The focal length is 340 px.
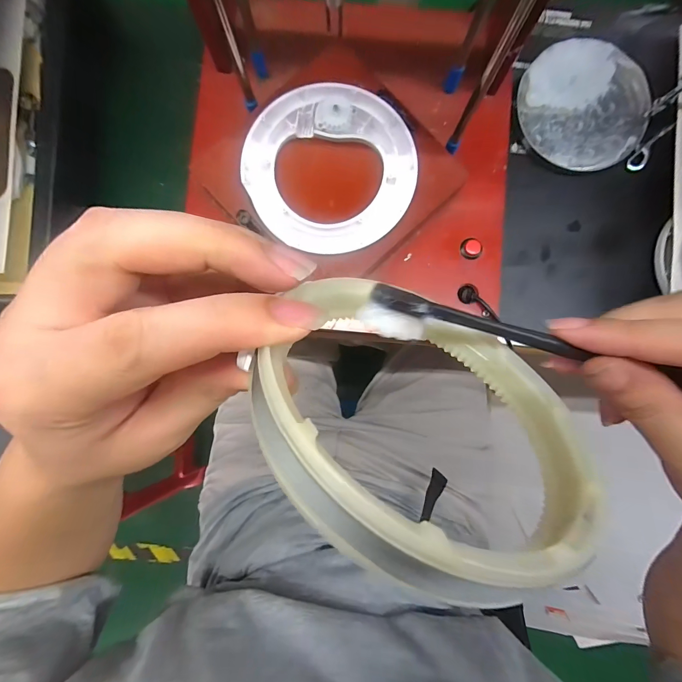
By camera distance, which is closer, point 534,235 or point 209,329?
point 209,329

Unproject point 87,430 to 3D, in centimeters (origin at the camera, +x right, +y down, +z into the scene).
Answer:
(-8.7, 3.1, 11.8)

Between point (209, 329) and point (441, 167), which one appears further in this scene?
point (441, 167)

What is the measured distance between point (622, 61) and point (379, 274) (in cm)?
33.6

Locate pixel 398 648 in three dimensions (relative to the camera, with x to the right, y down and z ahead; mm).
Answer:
(42, 225, 251)

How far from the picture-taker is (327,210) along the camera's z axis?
0.885ft

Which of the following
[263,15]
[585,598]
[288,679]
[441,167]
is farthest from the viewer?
[585,598]

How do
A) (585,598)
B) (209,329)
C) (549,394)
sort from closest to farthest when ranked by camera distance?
(209,329)
(549,394)
(585,598)

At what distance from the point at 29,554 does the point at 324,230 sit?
0.290 metres

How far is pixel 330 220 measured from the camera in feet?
0.883

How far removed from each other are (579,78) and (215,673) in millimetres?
583

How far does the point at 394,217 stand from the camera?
26.6 cm

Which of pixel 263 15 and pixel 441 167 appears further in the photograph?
pixel 263 15

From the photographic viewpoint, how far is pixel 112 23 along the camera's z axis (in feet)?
1.097

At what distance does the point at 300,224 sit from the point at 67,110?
0.224m

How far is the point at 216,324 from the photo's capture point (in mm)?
93

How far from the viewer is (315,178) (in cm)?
27.0

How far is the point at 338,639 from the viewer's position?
25.4 centimetres

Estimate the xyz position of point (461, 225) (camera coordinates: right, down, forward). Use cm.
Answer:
(10.5, -10.1, 29.9)

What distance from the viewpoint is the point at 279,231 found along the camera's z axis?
0.269 m

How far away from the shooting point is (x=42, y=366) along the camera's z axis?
0.098 metres

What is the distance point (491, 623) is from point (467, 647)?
0.047 metres

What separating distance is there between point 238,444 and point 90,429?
1.250ft
